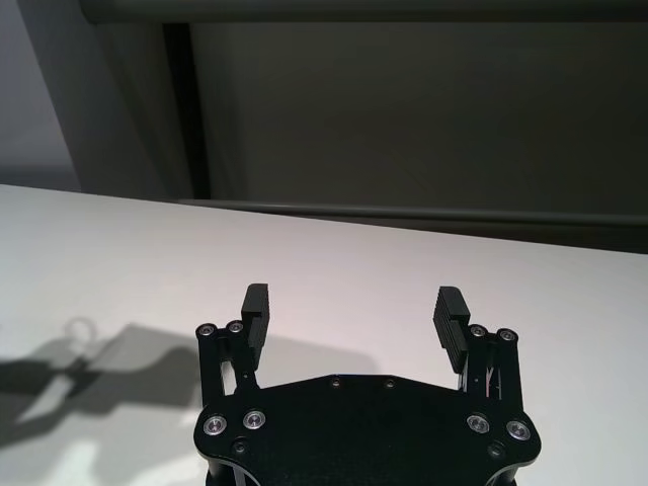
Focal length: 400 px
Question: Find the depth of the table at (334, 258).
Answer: 40.4 cm.

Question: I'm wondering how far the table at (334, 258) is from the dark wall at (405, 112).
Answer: 55.2 cm.

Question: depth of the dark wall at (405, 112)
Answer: 84.3 cm.

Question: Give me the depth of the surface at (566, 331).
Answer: 31.0 cm.

